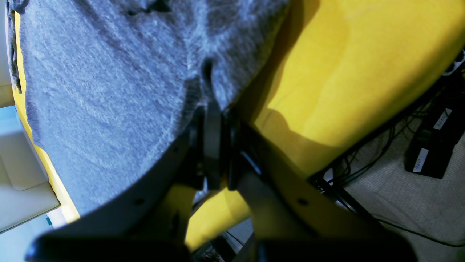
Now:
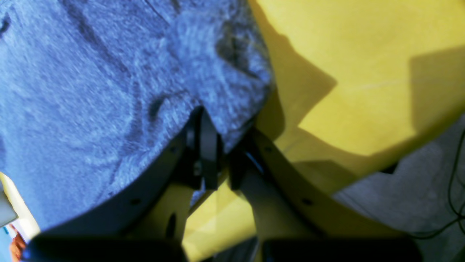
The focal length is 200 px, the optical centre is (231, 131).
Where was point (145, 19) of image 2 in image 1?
out of view
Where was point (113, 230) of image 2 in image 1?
on the gripper
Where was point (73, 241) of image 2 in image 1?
on the gripper
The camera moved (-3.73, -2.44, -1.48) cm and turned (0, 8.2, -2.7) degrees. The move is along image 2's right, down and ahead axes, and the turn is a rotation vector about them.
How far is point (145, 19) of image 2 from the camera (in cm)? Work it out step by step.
Match in image 1: out of view, so can't triangulate
Estimated depth ~ 12.9 cm
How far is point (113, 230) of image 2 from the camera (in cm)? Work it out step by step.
Match in image 1: it moves with the camera, so can't triangulate
Estimated depth ~ 4.8 cm
